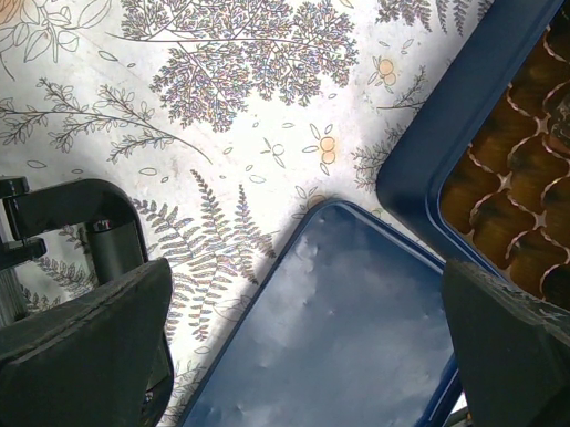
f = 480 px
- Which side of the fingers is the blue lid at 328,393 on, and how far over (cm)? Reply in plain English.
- It's 1.1 centimetres to the right.
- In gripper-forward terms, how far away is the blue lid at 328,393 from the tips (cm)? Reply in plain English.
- 3.2 centimetres.
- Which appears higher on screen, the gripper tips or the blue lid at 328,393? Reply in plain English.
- The gripper tips are higher in the camera image.
